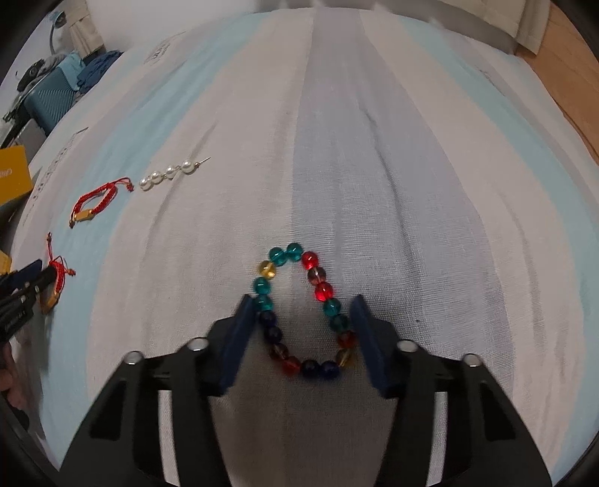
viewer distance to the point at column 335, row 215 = 143mm
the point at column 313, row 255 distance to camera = 128mm
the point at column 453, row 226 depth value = 138mm
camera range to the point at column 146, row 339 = 107mm
